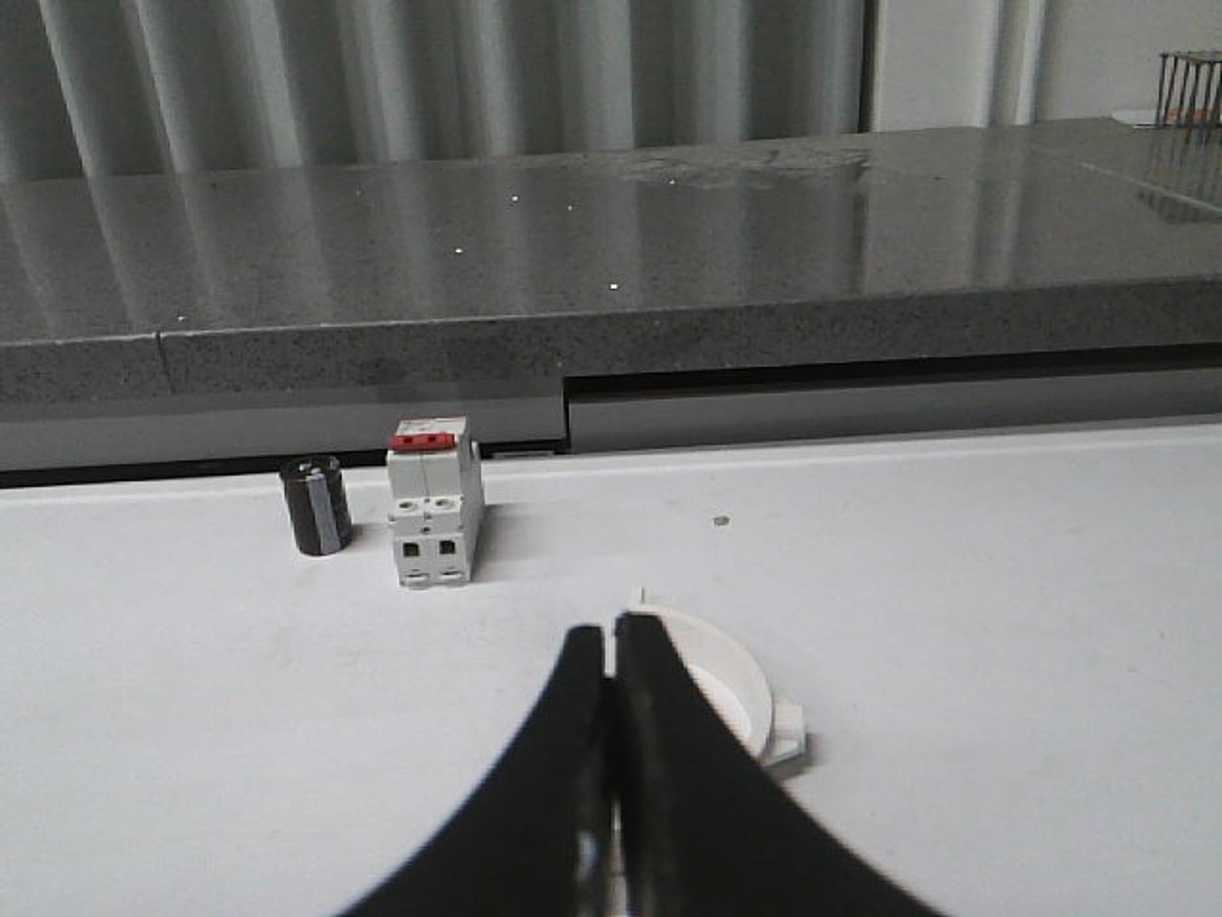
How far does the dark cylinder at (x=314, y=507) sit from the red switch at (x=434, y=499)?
6.9 cm
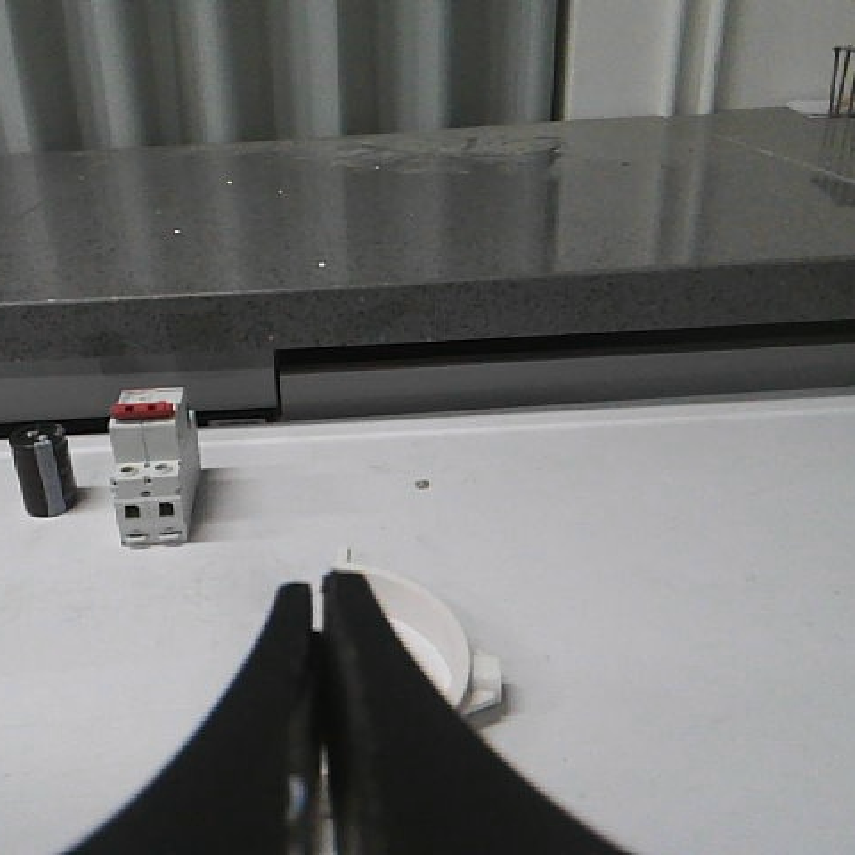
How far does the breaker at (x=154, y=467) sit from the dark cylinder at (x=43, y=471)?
6.9 cm
